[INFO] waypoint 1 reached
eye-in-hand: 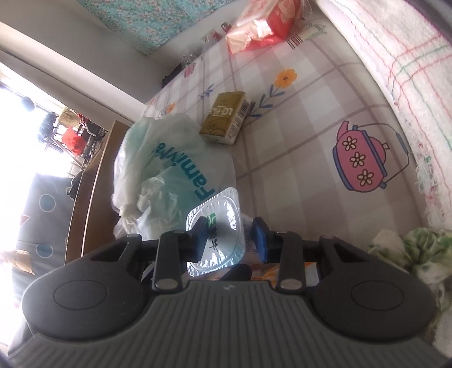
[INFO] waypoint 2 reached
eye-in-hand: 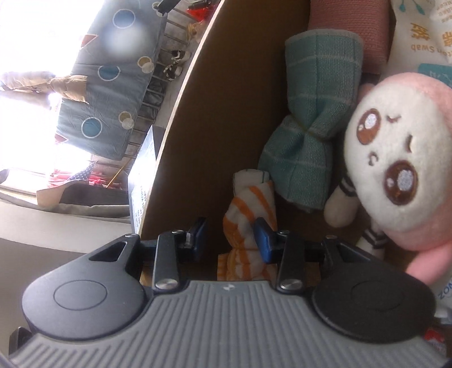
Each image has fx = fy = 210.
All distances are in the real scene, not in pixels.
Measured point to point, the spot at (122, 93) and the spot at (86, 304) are 226 cm apart.
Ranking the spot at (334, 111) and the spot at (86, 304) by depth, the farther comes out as the spot at (334, 111).
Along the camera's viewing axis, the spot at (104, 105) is 181 cm out.
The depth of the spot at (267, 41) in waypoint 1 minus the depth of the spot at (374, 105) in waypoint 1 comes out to 14 cm.
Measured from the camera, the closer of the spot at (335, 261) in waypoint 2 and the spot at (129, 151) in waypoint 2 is the spot at (335, 261) in waypoint 2.
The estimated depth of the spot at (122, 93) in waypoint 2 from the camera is 186 cm.
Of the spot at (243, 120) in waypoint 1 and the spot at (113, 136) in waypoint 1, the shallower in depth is the spot at (243, 120) in waypoint 1.
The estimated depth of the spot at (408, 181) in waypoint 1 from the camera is 12 cm.
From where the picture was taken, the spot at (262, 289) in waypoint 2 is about 6 cm away.
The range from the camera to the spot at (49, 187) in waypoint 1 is 187 cm.
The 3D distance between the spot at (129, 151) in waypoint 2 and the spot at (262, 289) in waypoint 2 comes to 245 cm.
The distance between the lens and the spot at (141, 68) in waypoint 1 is 173 cm.
